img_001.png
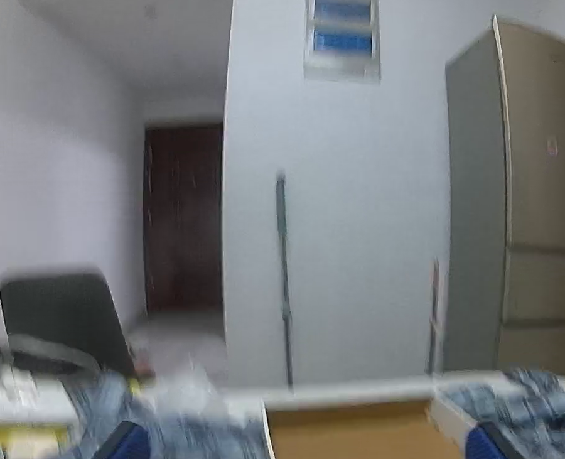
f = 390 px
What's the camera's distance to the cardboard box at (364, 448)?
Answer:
0.39 m
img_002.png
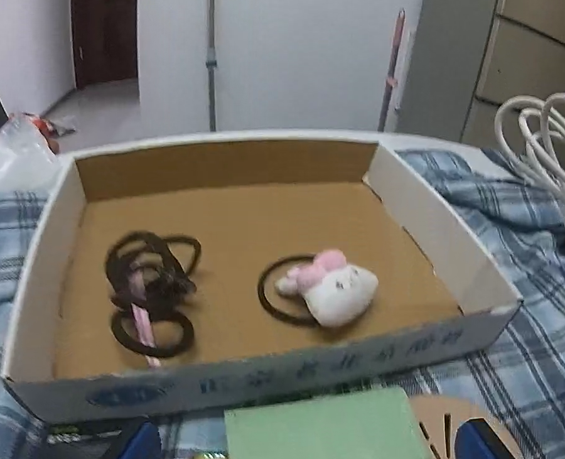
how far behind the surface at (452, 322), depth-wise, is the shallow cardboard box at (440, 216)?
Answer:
0.08 m
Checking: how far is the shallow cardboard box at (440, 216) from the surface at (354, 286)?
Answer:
0.09 m
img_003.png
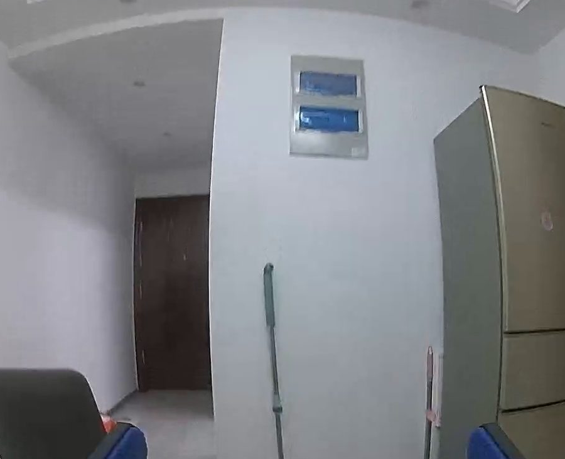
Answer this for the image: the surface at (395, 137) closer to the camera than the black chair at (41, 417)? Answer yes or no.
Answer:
no
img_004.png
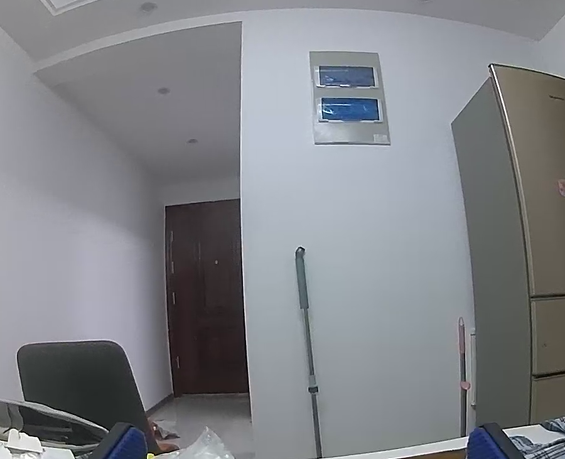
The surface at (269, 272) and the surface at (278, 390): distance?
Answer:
0.46 m
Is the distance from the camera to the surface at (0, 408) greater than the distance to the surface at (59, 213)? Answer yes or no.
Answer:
no
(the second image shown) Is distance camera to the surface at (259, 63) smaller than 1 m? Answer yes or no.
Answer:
no
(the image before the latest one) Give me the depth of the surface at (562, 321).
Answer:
0.99 m
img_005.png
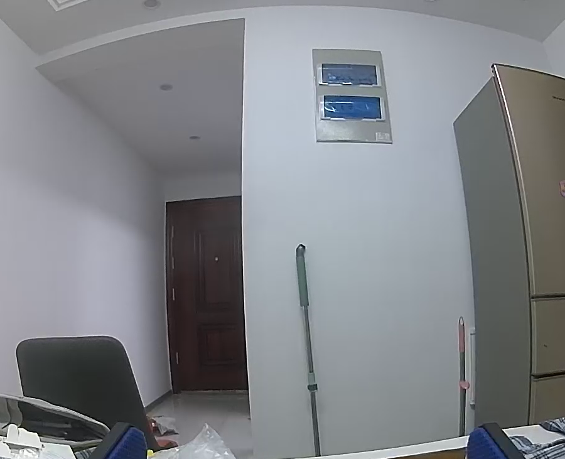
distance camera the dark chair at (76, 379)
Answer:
0.84 m
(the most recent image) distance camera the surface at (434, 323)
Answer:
1.44 m
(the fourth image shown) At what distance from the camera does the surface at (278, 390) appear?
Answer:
1.41 m
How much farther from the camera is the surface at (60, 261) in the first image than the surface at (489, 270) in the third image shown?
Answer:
1.24 m
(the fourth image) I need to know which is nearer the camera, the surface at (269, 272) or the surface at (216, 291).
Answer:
the surface at (269, 272)
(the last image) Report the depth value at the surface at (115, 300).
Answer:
2.93 m
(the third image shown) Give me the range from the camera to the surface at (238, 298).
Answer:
1.45 m
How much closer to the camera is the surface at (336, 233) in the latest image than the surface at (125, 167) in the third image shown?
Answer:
2.34 m
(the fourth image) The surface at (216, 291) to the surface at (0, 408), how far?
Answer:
3.73 m
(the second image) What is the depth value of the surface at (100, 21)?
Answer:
3.09 m
